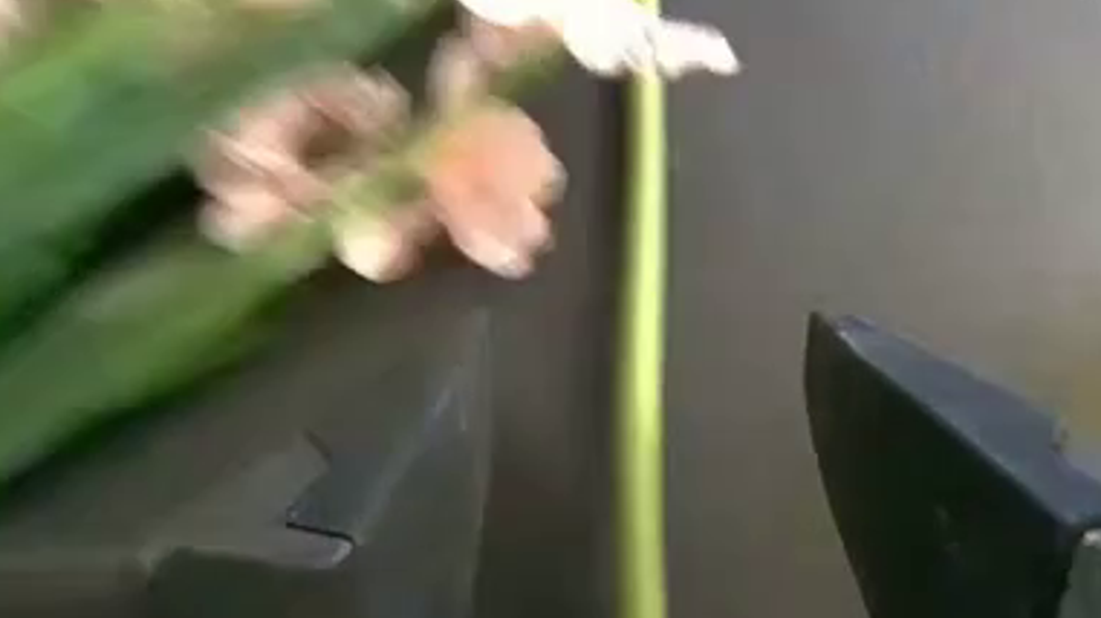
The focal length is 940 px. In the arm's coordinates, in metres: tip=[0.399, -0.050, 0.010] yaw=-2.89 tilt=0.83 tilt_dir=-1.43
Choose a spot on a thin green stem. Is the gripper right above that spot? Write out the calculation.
Thin green stem: at (642, 333)
Going straight down, the gripper lands at: (645, 385)
Offset right in the image ~ 0.000 m
Offset up in the image ~ 0.007 m
Image right, in the arm's axes = (cos(yaw), sin(yaw)) = (cos(-2.89), sin(-2.89)) = (-0.969, -0.249)
Image up, in the arm's axes = (-sin(yaw), cos(yaw)) = (0.249, -0.969)
Move = offset right * image right + offset up * image up = 0.000 * (-0.969, -0.249) + 0.007 * (0.249, -0.969) = (0.002, -0.007) m
Goal = tip + move = (0.399, -0.050) + (0.002, -0.007) = (0.401, -0.057) m
Distance to move = sqrt(0.002**2 + (-0.007)**2) = 0.007 m
Lined up (within 0.02 m)? 0.007 < 0.02, so yes
